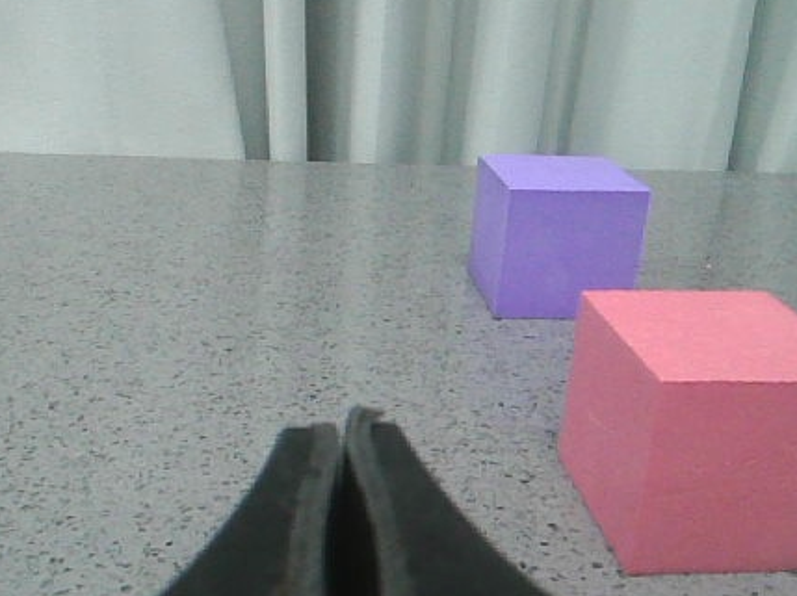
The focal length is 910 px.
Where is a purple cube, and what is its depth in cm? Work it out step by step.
Pixel: (561, 233)
Opposite edges: (471, 234), (644, 241)
Apparent size = sqrt((644 - 471)^2 + (241 - 234)^2) = 173 px
Real size ≈ 8.0 cm
Depth = focal length * real size / apparent size = 910 * 8.0 / 173 = 42.1 cm
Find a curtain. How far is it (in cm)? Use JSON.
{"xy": [114, 8], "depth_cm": 61.0}
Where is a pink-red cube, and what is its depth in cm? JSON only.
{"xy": [719, 426], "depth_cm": 23.2}
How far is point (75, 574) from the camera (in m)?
0.239
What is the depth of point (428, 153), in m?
0.698
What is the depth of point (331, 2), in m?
0.648
